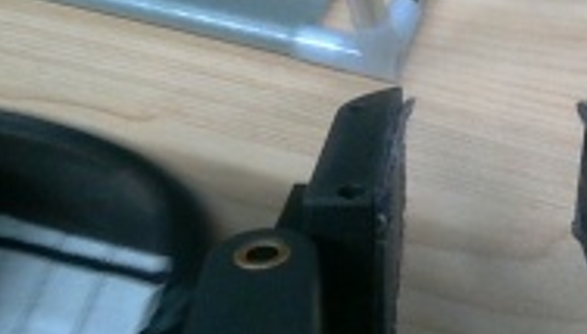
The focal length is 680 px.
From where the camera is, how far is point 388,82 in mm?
209

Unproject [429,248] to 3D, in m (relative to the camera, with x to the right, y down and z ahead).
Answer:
(0.037, 0.022, 0.182)

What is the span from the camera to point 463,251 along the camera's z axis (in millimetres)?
179

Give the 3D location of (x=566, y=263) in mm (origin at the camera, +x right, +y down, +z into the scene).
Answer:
(71, 26, 170)

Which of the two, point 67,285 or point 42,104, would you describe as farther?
point 42,104

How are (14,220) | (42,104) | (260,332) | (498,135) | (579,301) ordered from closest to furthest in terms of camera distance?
1. (260,332)
2. (579,301)
3. (498,135)
4. (14,220)
5. (42,104)

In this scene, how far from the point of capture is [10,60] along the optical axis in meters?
0.25

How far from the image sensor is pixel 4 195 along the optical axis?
0.693 feet

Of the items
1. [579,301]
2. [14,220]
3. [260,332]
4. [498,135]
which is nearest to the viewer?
[260,332]

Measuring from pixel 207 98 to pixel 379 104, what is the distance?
0.13m

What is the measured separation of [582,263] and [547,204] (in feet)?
0.06

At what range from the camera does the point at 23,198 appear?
21.0 centimetres

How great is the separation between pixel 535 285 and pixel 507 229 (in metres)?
0.02

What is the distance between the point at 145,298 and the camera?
7.64 inches

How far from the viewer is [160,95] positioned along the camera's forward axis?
22.8 cm

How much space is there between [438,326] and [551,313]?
29 millimetres

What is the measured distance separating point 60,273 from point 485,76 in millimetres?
133

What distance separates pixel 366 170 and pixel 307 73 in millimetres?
142

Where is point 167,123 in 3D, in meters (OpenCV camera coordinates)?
(-0.038, -0.014, 0.223)

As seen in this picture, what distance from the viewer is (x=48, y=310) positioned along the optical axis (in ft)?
0.66

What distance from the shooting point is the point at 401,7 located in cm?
20.8

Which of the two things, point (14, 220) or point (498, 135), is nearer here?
point (498, 135)

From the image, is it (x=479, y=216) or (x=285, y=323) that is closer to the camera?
(x=285, y=323)
